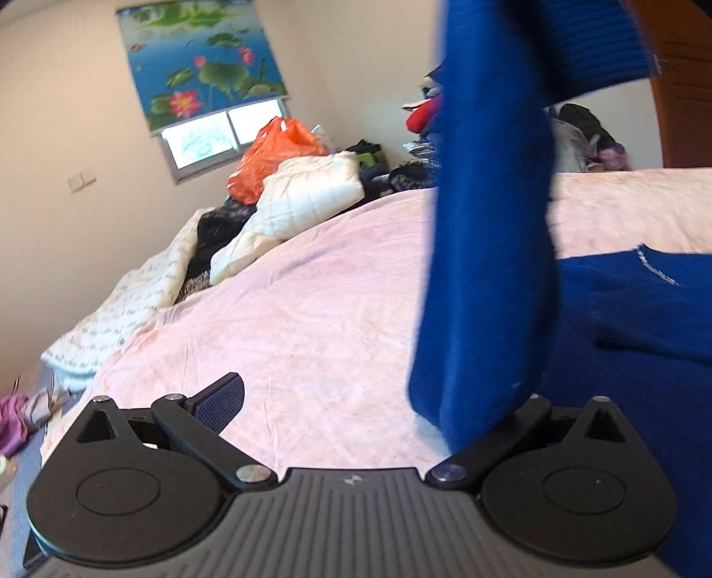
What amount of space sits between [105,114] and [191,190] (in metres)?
0.86

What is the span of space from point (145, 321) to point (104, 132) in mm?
1786

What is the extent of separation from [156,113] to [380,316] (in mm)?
2273

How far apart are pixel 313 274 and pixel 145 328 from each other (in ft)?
1.20

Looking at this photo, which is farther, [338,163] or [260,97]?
[260,97]

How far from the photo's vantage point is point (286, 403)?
26.1cm

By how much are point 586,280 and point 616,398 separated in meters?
0.14

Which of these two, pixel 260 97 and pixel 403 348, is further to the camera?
pixel 260 97

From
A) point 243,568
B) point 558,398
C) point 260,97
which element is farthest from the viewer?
point 260,97

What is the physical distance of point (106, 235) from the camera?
1.62 meters

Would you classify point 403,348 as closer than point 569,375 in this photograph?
No

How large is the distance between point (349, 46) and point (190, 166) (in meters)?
1.72

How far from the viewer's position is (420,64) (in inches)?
81.47

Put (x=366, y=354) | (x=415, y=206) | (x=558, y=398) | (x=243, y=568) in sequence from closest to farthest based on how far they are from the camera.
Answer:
1. (x=243, y=568)
2. (x=558, y=398)
3. (x=366, y=354)
4. (x=415, y=206)

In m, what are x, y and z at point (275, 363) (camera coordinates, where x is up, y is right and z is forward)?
(-0.069, -0.074, 0.316)

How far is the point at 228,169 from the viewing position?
2.17 metres

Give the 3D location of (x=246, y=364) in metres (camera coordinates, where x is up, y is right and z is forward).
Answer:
(-0.075, -0.108, 0.329)

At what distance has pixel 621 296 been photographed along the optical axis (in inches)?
8.09

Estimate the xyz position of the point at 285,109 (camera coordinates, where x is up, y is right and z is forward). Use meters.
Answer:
(1.536, -0.547, 2.440)

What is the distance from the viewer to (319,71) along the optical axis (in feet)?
8.60

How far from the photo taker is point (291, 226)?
77.9 cm

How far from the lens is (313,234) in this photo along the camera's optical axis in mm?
675

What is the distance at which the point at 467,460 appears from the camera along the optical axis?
63 mm
